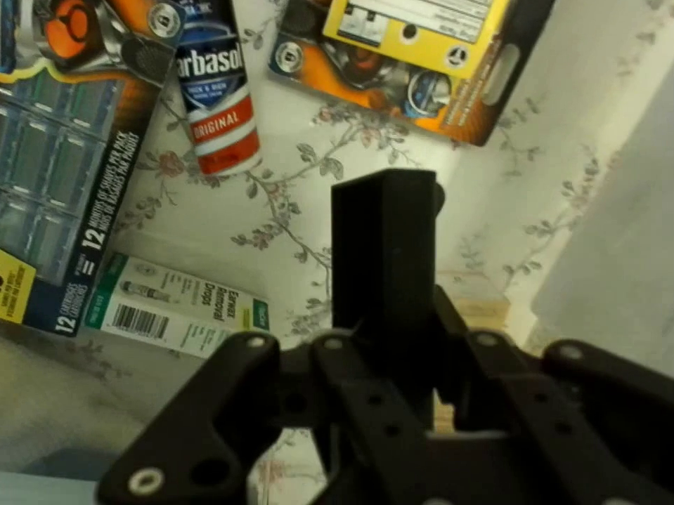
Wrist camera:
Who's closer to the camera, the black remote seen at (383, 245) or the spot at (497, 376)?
The spot at (497, 376)
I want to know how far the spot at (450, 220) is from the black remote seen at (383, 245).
About 208mm
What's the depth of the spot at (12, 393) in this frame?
About 286mm
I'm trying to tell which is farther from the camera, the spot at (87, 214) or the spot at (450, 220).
The spot at (450, 220)
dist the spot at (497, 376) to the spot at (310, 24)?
About 211mm
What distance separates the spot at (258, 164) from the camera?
About 279mm
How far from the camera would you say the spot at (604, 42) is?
About 296mm
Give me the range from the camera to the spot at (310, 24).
About 259mm
